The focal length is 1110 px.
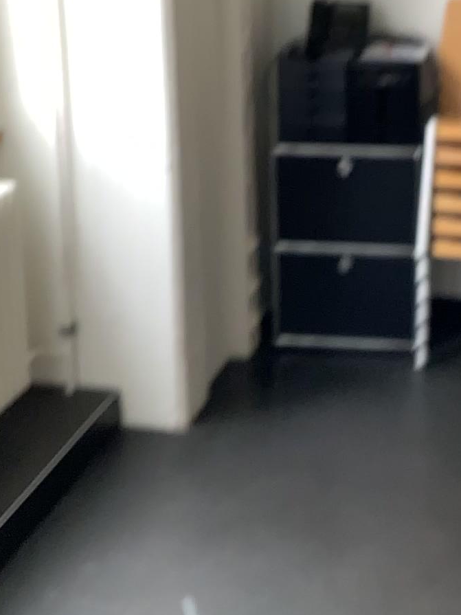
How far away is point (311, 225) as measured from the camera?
385cm

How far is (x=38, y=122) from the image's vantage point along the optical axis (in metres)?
3.24

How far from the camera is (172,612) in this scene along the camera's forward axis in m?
2.59

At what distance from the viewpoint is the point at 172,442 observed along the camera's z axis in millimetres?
3313

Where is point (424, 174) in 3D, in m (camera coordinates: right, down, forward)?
(0.63, -0.43, 3.59)

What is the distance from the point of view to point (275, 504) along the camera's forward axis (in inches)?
117

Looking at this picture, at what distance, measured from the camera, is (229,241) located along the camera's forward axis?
362 centimetres

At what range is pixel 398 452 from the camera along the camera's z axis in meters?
3.19

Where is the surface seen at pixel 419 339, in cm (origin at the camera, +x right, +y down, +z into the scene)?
(64, 11, 378)

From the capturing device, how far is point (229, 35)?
3439 mm

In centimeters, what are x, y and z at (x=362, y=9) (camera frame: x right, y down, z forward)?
(47, -107, 390)

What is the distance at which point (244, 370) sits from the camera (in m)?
3.76
